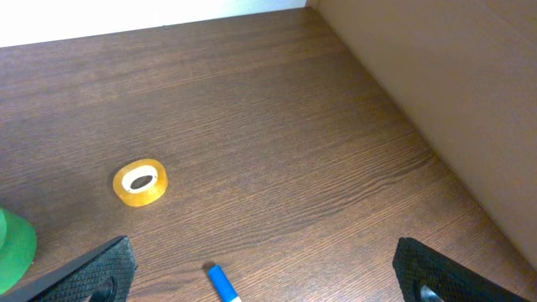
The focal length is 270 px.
The green roll at (18, 231) is positioned to the gripper's left.
The distance separating the small yellow tape roll at (137, 196) from the fingertips is 26 centimetres.
The along-axis distance from the fingertips to the green roll at (18, 231) works out to 13 centimetres.
